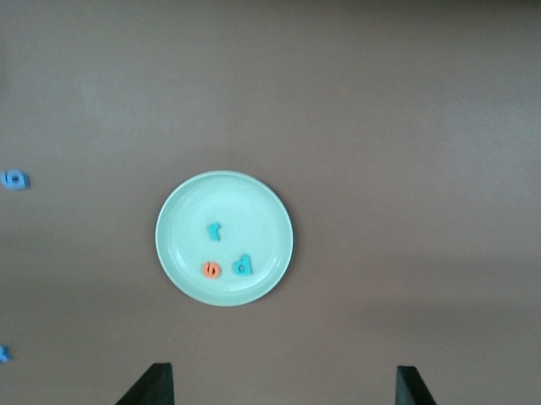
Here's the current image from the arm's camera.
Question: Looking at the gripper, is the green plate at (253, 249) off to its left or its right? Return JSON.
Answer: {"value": "left"}

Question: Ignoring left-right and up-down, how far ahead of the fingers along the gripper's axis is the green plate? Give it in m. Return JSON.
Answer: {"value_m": 0.413}

